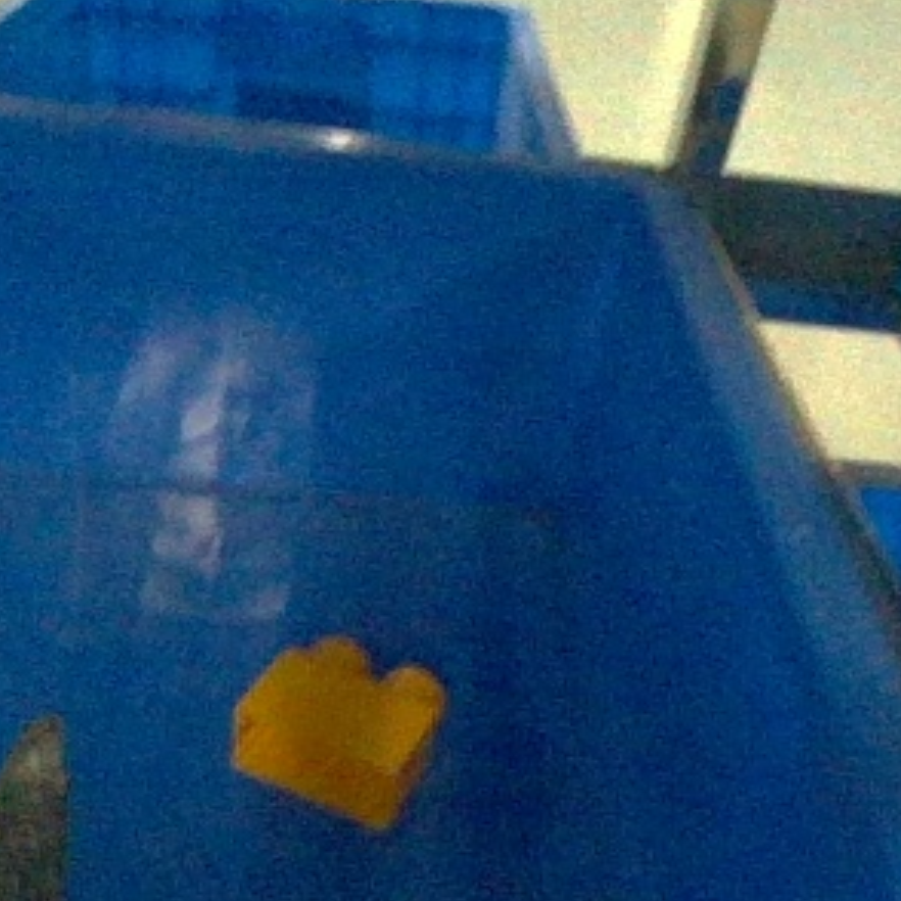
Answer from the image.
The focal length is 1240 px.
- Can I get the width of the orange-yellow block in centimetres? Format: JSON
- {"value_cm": 6.7}
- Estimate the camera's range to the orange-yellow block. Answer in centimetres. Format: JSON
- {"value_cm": 42.9}
